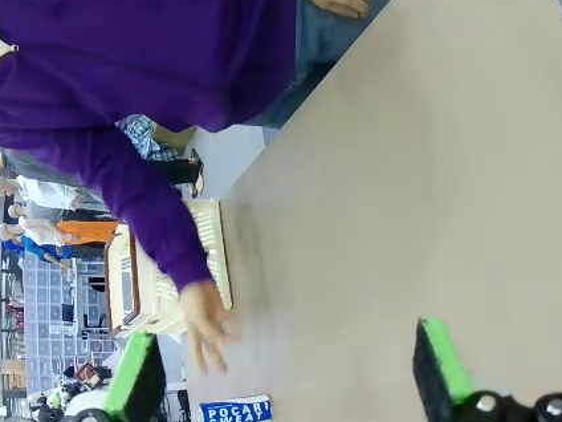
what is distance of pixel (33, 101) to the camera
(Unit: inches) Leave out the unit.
23.6
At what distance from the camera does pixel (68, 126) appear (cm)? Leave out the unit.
66.9
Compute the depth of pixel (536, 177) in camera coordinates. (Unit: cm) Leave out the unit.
39.1
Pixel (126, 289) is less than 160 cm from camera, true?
yes
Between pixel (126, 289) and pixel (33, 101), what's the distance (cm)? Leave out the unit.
65.3
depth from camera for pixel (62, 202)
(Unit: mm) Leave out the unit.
3521
